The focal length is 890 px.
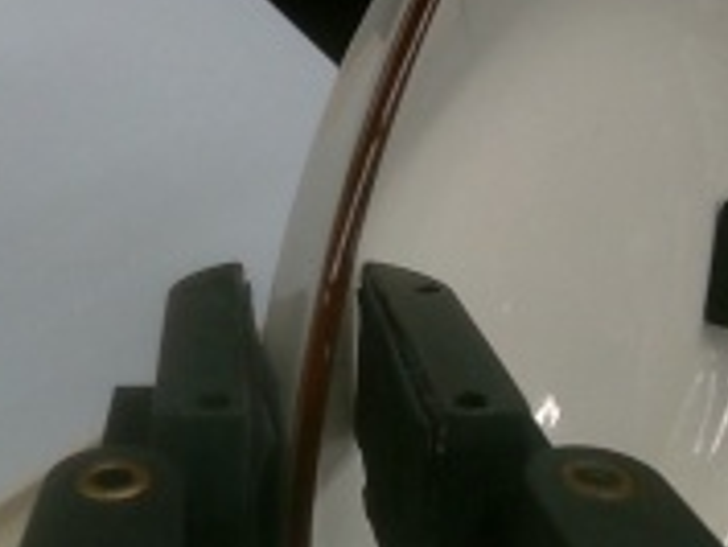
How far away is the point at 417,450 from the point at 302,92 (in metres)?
0.427

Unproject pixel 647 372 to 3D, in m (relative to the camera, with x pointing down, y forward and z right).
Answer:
(0.017, 0.159, 0.046)

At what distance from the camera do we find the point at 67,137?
0.347m

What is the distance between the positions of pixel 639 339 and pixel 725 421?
0.025m

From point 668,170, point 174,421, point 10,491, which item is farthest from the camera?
point 10,491

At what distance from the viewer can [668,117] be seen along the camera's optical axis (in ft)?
0.548

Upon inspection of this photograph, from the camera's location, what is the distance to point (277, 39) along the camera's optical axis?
0.516 m

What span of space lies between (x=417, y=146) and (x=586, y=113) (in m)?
0.040

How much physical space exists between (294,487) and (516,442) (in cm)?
2.2

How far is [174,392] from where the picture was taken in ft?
0.252

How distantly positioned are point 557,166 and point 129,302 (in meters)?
0.197

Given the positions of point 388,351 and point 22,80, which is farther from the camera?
point 22,80

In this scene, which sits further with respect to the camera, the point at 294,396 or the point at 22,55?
the point at 22,55

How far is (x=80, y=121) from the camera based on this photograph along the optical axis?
0.359 metres

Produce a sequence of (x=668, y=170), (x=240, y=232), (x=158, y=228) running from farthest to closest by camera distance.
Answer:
(x=240, y=232) → (x=158, y=228) → (x=668, y=170)

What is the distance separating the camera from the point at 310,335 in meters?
0.089

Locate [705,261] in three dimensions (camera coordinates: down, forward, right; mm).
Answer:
(-2, 174, 61)

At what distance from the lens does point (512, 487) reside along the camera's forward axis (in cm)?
7.5

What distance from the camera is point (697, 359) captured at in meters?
0.169

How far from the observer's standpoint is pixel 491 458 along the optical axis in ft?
0.247

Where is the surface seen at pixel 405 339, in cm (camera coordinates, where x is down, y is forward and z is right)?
(0.6, 8.8, 0.4)

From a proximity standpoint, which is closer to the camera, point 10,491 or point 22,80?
point 10,491

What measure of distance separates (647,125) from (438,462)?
0.350ft
